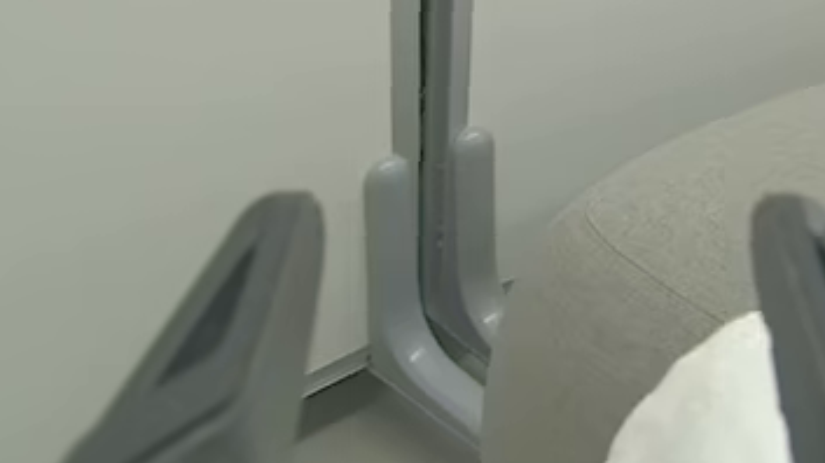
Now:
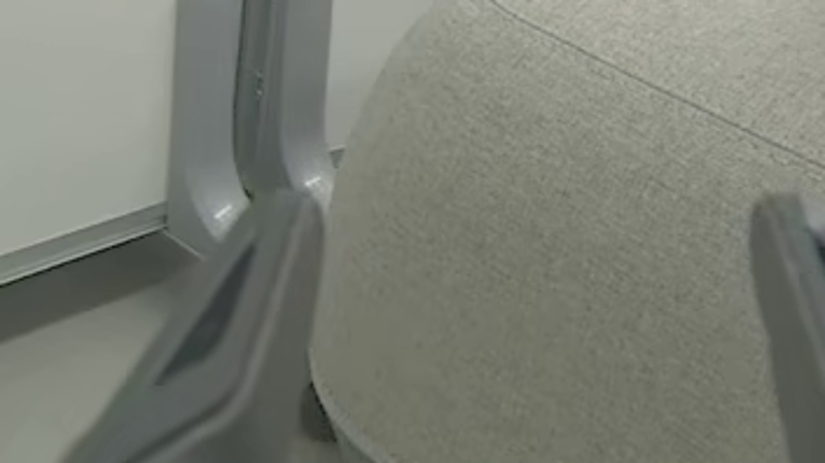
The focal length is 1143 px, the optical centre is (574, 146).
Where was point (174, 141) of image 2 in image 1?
[370, 298]
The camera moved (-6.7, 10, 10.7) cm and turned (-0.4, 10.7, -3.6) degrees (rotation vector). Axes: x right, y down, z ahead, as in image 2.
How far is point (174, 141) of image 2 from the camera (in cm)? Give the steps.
In image 1: (370, 298)
Lens distortion: small
Corrected for the turn = (370, 298) rotated by (0.4, -10.7, 3.6) degrees = (130, 277)
Shift in y = 277 − 141 = 136 px
Pixels from centre = 277 − 146 = 131 px
Depth = (focal length × move down − pixels from centre × move ahead) / shift = (1143 × 10 − 131 × 10.7) / 136 = (11430 − 1401.7) / 136 = 10028.3 / 136 = 73.7 cm
